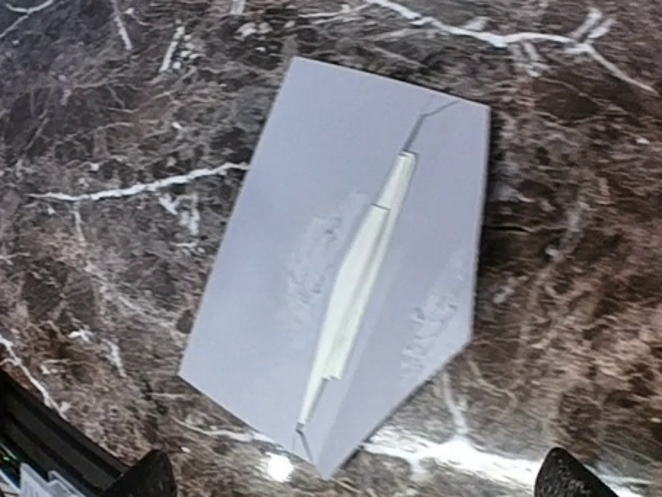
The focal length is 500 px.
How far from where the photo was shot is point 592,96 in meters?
0.220

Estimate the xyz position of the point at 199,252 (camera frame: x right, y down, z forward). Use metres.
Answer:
(-0.086, 0.003, 0.318)

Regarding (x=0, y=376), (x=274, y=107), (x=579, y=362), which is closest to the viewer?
(x=579, y=362)

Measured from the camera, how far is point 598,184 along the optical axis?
0.712 feet

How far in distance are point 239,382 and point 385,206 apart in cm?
13.8

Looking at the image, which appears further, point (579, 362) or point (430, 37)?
point (430, 37)

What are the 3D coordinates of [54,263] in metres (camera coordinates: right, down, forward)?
(-0.241, 0.015, 0.391)

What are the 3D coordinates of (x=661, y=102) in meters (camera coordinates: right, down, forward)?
(0.164, -0.071, 0.204)

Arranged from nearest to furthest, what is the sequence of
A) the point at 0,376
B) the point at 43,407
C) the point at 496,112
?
the point at 496,112 → the point at 43,407 → the point at 0,376

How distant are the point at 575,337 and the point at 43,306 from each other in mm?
414

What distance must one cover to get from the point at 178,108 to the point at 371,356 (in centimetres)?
21.8

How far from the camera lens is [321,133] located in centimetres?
28.1

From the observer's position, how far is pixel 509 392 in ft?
0.753

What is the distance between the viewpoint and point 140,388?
1.099 feet

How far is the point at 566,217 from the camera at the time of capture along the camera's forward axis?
0.733 feet

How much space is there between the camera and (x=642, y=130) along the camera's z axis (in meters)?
0.208

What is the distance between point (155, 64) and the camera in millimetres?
353

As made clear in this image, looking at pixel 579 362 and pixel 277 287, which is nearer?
pixel 579 362

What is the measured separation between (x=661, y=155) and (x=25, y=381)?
1.723 ft

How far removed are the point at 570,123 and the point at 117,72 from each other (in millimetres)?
344

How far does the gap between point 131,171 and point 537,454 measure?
12.85 inches

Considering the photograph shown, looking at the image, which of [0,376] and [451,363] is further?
[0,376]

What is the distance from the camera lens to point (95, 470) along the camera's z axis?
1.167ft
